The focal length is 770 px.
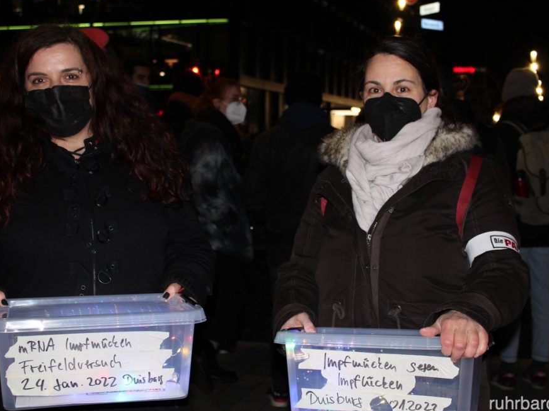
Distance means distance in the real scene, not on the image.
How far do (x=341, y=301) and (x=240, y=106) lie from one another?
448cm

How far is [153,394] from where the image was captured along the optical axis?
7.79 ft

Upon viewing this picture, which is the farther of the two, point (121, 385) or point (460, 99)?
point (460, 99)

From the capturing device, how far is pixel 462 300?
2305 millimetres

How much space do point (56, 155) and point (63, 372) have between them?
0.87m

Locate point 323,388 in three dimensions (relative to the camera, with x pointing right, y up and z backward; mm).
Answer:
(146, -545, -2288)

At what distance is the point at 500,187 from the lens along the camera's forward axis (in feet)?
8.58

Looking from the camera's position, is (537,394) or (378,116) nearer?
(378,116)

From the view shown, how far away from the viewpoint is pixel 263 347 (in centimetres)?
749

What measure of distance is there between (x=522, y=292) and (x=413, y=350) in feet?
1.60

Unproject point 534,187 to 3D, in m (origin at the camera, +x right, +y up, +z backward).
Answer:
(2.01, 0.14, -5.91)

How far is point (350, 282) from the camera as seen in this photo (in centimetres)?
266

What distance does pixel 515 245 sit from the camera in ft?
8.26

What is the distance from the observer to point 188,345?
244 cm

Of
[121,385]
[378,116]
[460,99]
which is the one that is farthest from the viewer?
[460,99]

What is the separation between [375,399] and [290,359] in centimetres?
28

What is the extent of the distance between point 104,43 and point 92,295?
2.75m

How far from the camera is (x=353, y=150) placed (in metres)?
2.84

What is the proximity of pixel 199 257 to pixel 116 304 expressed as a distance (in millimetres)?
466

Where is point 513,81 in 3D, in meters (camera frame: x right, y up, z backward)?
(1.93, 1.00, -6.19)

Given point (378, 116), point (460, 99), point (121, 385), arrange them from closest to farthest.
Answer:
point (121, 385)
point (378, 116)
point (460, 99)

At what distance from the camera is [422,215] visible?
2.57 metres

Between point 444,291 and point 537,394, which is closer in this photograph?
point 444,291
